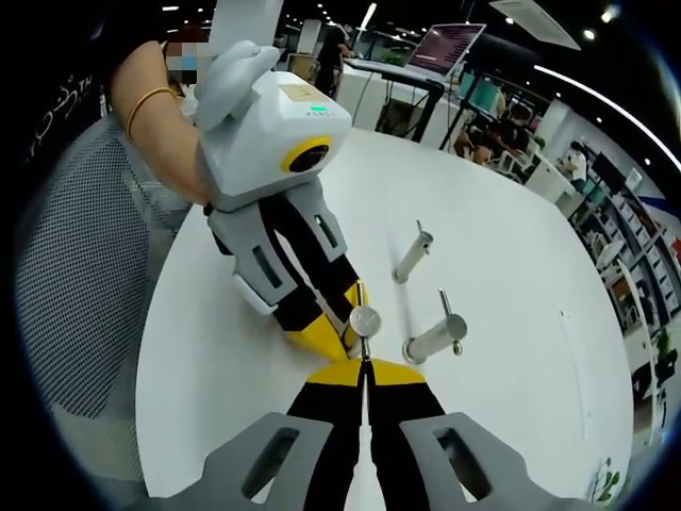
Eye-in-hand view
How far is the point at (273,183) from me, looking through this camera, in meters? 0.110 meters.
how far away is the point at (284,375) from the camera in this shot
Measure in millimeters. 150 millimeters.
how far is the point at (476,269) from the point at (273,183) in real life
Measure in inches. 10.5 inches.
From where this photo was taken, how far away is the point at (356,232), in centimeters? 25.8 centimeters.
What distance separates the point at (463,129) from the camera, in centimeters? 175.0 centimeters.
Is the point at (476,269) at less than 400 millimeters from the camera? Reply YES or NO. YES.
